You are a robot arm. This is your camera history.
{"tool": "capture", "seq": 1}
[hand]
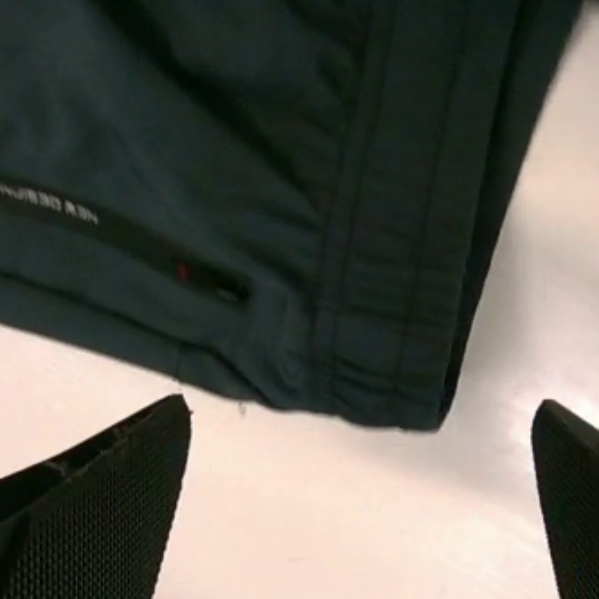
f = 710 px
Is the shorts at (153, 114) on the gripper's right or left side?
left

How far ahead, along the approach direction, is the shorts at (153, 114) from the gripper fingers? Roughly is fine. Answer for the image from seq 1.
8 centimeters

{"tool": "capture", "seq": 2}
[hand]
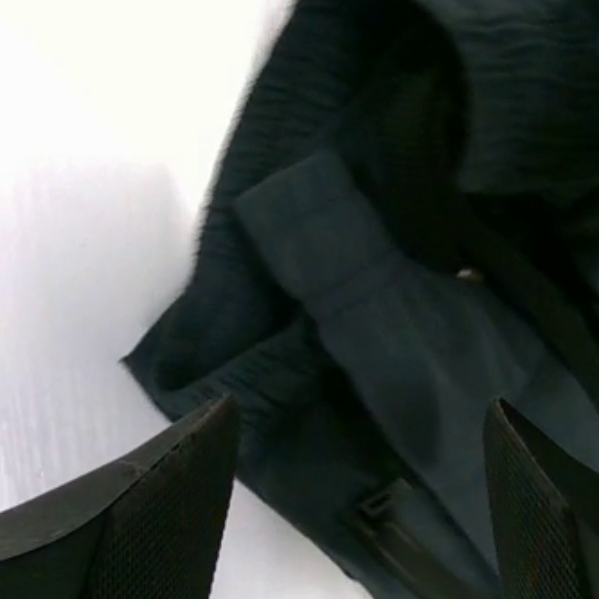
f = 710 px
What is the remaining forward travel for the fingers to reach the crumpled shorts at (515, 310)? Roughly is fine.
6 centimeters

